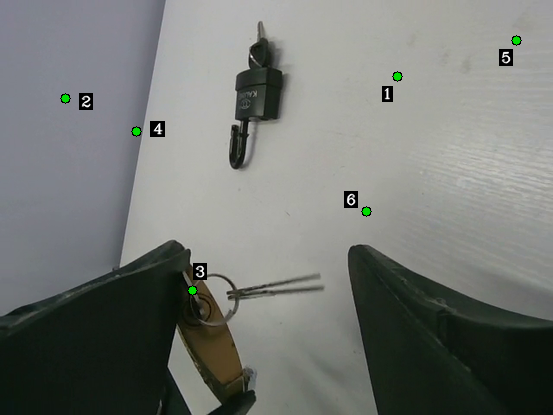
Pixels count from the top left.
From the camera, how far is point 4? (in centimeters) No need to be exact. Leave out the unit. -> 73
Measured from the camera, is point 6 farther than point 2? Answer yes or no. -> no
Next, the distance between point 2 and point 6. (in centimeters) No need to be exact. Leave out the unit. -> 64
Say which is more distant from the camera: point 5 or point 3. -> point 5
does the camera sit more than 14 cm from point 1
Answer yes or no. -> yes
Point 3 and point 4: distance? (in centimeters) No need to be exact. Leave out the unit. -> 68
